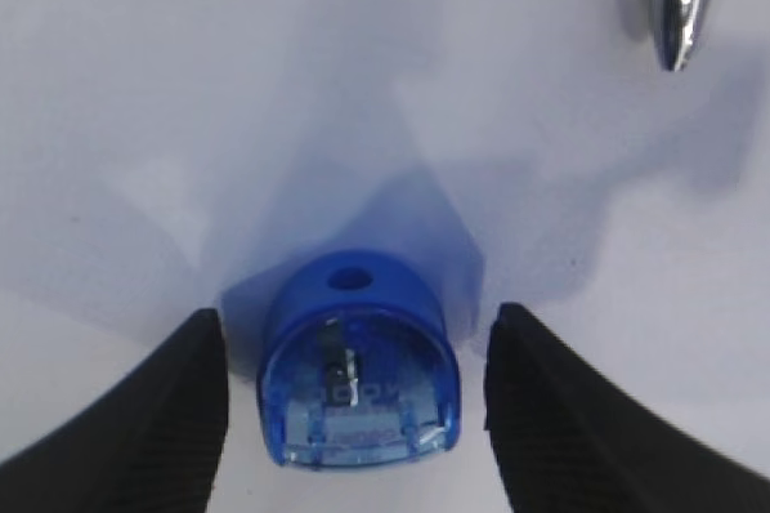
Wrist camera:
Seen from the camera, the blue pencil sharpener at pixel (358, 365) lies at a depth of 108 mm.
